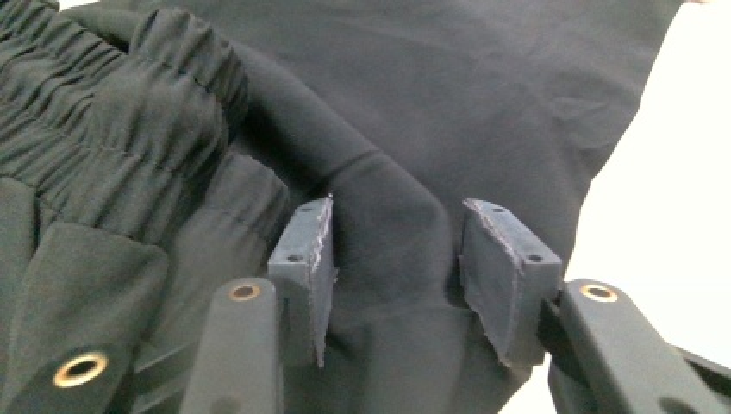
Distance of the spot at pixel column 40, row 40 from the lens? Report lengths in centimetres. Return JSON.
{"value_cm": 14.1}
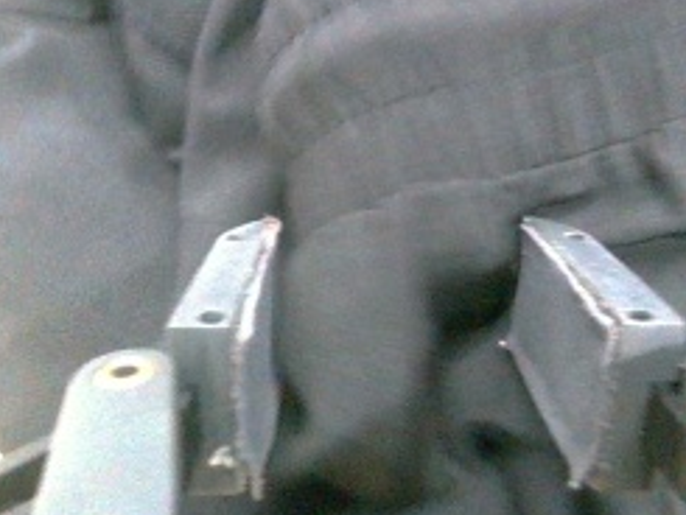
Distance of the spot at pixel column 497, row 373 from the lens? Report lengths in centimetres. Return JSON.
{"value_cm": 10.0}
